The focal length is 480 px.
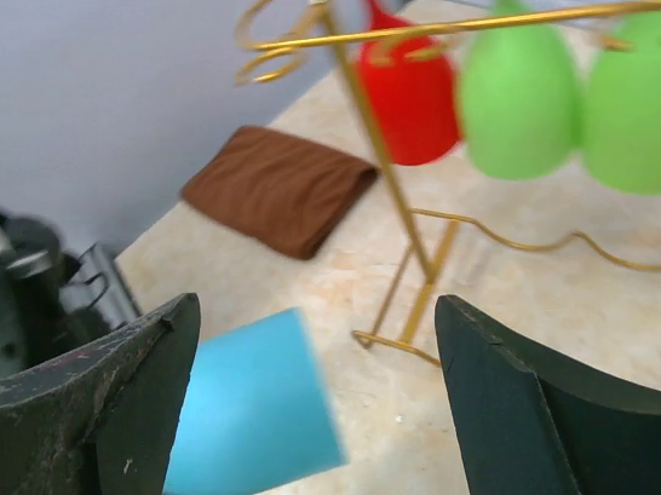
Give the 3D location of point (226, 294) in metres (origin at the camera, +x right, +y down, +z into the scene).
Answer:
(-0.134, 0.061, 0.615)

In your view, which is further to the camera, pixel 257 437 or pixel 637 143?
pixel 637 143

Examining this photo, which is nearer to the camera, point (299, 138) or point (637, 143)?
point (637, 143)

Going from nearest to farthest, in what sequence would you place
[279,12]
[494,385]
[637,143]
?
[494,385] < [637,143] < [279,12]

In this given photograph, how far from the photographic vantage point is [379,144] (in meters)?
0.33

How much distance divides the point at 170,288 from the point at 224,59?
375mm

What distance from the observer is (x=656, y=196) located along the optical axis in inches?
18.24

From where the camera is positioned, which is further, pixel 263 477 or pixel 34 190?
pixel 34 190

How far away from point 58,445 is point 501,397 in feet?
0.26

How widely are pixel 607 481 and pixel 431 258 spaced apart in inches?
18.56

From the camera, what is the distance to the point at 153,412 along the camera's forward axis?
0.351 ft

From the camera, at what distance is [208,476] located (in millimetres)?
207

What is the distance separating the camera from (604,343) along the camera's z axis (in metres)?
0.41

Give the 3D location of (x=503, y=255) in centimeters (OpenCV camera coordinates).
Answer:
(18.0, 0.9, 49.3)

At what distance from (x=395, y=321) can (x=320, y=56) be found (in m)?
0.55

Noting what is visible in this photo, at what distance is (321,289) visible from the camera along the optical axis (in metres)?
0.56

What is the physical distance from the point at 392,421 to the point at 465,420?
34.7 centimetres

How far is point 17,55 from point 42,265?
18.80 inches

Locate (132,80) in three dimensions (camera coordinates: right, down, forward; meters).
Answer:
(-0.292, -0.246, 0.689)

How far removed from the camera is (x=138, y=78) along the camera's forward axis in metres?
0.69

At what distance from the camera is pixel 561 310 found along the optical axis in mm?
440

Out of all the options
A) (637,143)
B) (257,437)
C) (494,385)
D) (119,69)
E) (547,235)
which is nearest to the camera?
(494,385)

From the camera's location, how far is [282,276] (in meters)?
0.59
